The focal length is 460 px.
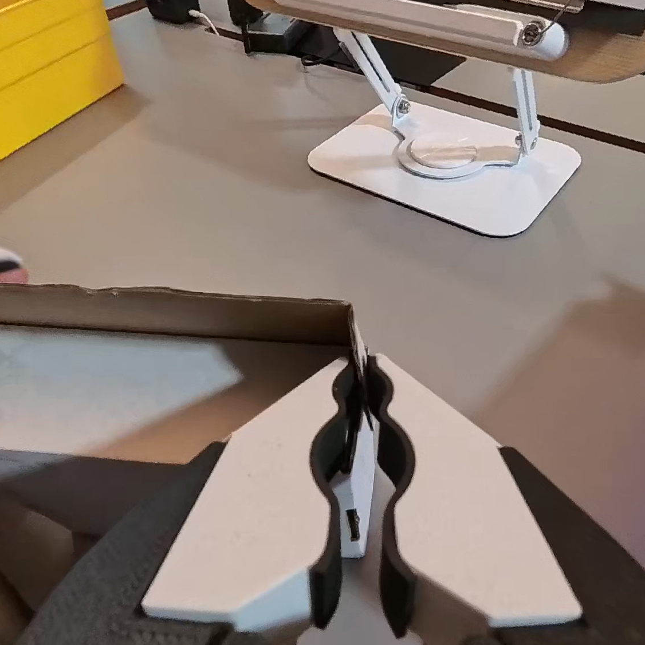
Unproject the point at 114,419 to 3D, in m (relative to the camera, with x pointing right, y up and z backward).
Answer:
(-0.068, -0.035, -0.157)

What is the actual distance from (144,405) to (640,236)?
0.389 m

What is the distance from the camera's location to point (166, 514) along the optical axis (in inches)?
3.03

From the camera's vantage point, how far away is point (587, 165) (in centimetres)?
44.2

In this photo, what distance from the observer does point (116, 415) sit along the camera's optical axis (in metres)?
0.157

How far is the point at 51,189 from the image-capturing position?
0.487 metres

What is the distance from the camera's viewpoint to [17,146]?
1.787 ft

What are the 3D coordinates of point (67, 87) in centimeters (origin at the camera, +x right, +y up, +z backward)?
(-26.9, 23.9, -57.8)

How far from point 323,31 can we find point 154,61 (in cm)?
23.3

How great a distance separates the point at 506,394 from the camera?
272 millimetres

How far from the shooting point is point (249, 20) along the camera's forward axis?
77.1 cm

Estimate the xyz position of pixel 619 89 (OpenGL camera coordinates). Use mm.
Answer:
(339, 253, -544)

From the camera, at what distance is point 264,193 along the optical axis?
45.3cm

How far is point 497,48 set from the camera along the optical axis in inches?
11.57
